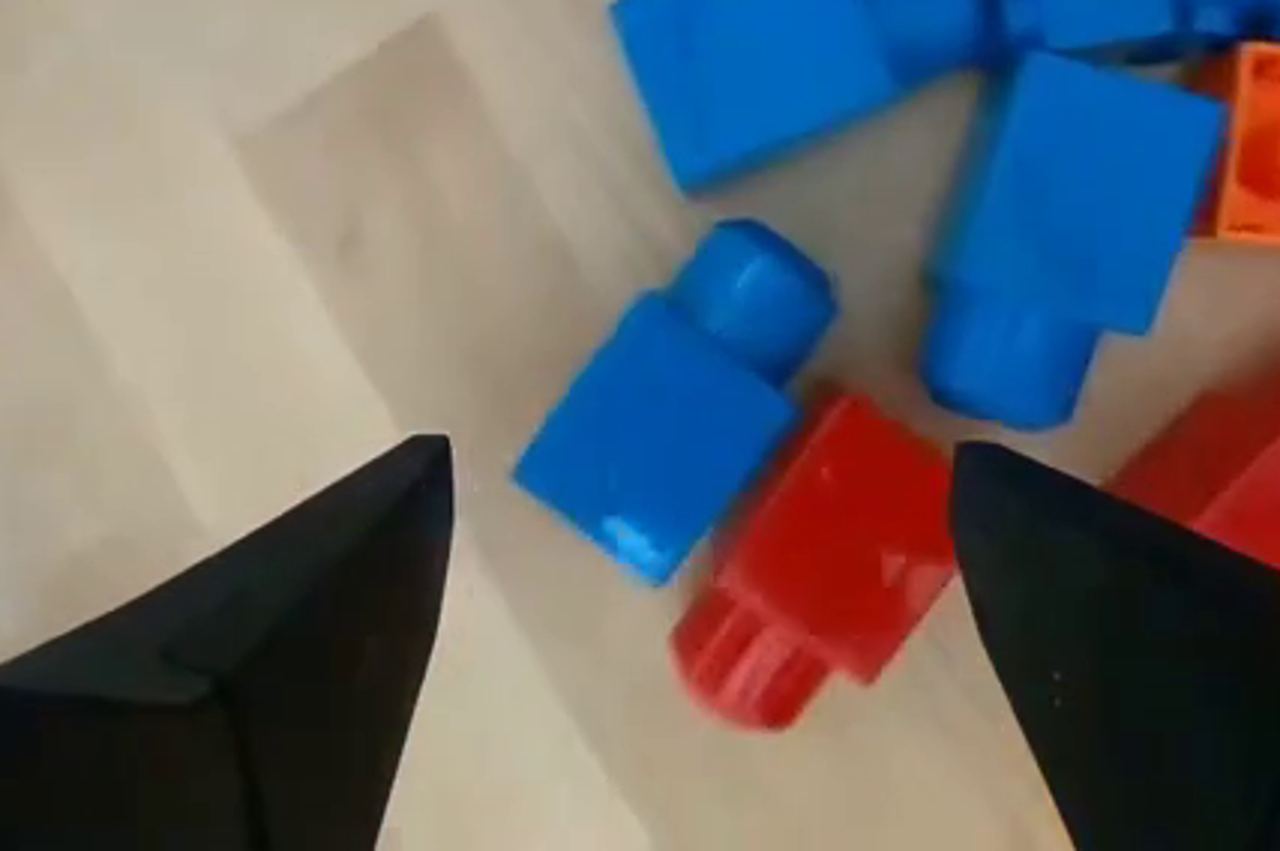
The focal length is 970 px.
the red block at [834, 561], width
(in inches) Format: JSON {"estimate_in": 1.3}
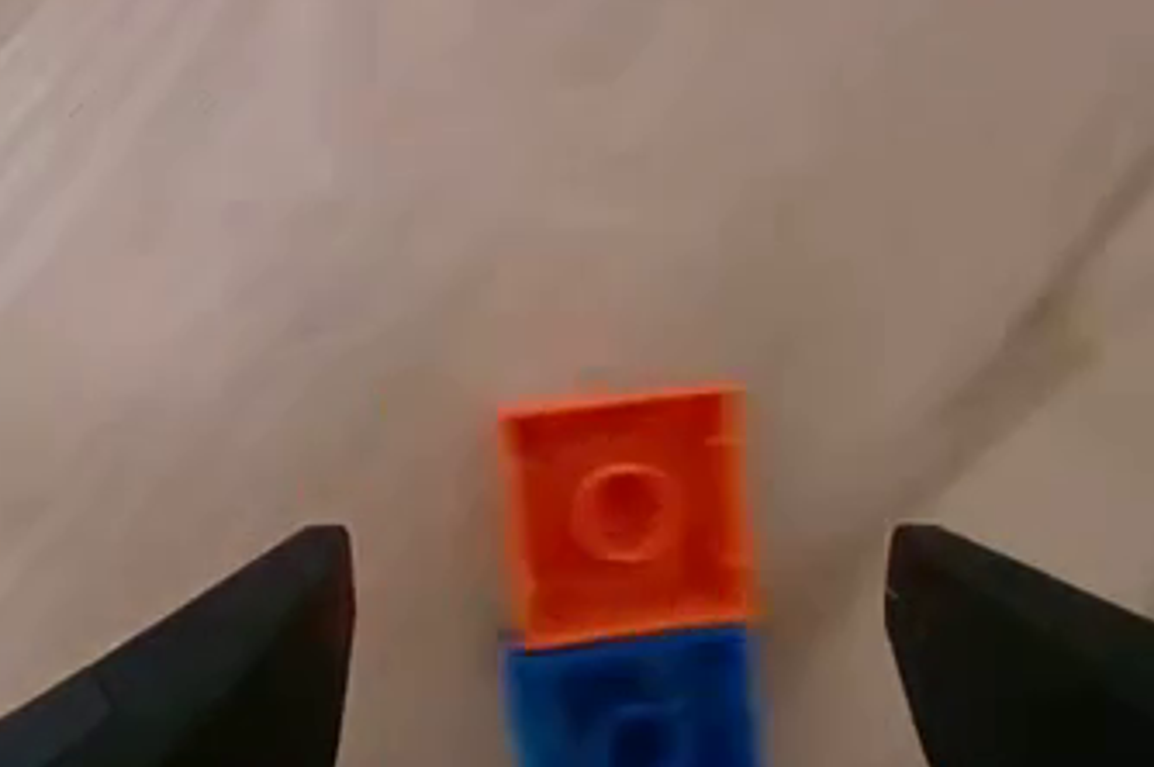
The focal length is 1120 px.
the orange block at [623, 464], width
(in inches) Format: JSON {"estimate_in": 1.3}
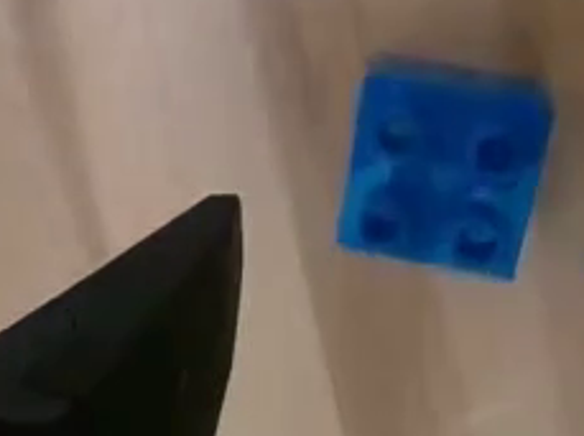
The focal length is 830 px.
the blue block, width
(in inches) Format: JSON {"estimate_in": 1.3}
